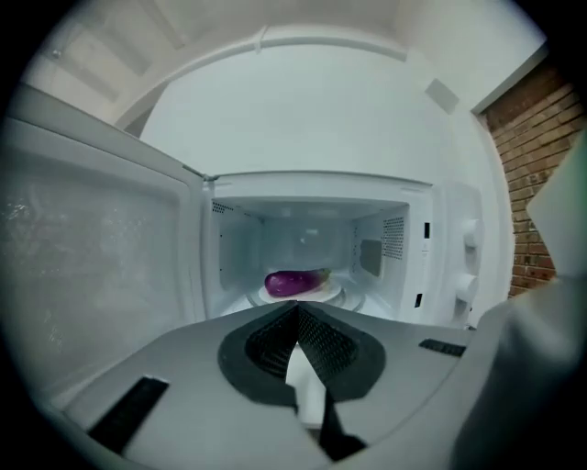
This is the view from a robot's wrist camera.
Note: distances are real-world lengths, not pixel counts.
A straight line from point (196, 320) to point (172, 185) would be 17.6 cm long.
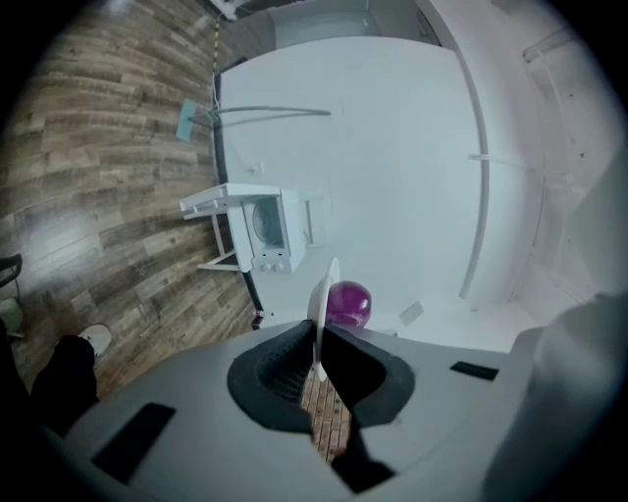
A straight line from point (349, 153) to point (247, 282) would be 136.8 cm long.
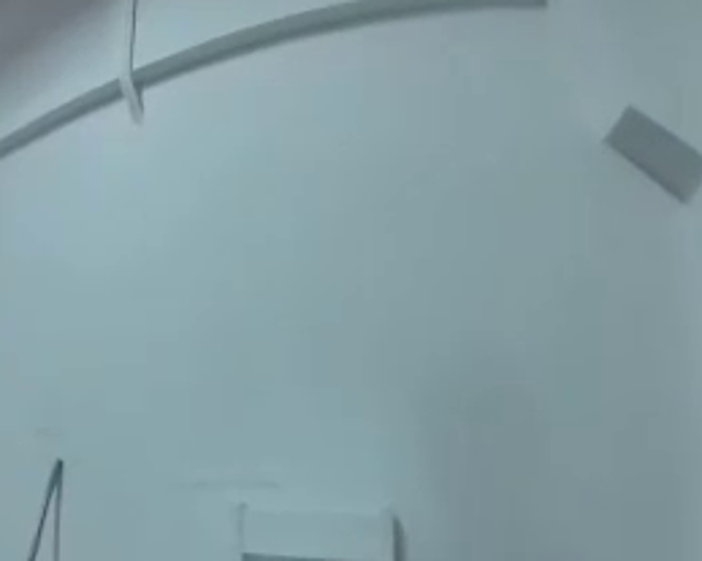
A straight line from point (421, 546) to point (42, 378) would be 109.8 cm long.
